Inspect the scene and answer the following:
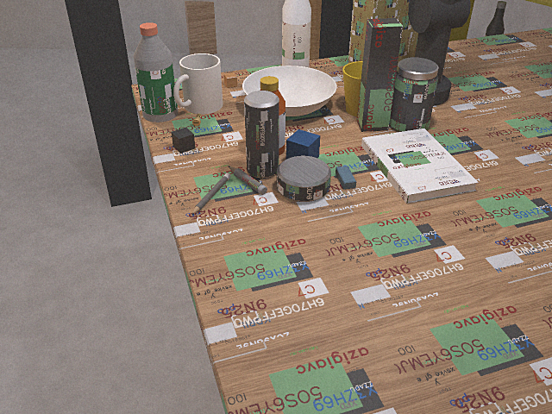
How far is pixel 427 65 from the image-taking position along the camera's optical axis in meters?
0.972

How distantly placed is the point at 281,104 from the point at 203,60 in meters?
0.265

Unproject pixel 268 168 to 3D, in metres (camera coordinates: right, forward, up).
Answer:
(-0.012, 0.893, 0.061)

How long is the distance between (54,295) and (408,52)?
1.460 meters

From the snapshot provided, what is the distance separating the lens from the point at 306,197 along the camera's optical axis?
2.780ft

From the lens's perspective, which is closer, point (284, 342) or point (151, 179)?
point (284, 342)

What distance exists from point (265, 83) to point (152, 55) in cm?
23.1

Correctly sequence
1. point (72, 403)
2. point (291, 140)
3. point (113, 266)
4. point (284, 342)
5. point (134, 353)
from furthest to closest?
point (113, 266), point (134, 353), point (72, 403), point (291, 140), point (284, 342)

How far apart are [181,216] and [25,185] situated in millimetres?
1932

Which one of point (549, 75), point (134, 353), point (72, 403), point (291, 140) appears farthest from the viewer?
point (134, 353)

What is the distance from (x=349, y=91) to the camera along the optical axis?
1045 mm

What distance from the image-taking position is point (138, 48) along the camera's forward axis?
3.243 feet

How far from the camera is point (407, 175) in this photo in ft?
2.902

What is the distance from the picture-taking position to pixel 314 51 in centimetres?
286.4

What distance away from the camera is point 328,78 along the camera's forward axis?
3.648 ft

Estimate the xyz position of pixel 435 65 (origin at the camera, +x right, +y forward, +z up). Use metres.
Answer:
(0.277, 0.969, 0.245)

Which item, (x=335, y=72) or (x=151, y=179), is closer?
(x=335, y=72)

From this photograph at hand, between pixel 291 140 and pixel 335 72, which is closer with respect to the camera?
pixel 291 140

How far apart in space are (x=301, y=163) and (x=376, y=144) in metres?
0.160

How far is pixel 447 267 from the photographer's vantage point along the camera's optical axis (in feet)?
2.434

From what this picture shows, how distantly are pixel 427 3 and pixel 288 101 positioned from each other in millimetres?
313

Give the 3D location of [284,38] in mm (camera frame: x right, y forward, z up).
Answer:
(17, 1177, 356)

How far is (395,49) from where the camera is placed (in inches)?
36.81
